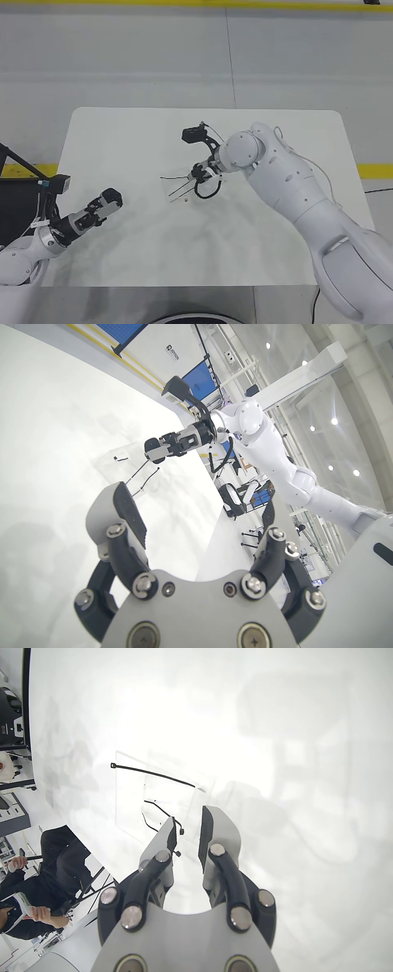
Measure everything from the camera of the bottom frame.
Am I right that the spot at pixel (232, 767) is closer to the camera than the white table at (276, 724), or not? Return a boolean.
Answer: false
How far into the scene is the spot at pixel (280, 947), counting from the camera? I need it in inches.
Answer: about 6.9 inches
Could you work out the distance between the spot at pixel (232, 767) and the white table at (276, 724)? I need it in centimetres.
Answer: about 4.6 centimetres
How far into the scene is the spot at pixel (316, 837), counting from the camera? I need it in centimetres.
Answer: about 12.1 centimetres
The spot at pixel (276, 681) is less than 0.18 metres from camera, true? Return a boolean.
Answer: true
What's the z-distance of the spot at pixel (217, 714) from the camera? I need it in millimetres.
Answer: about 126 millimetres
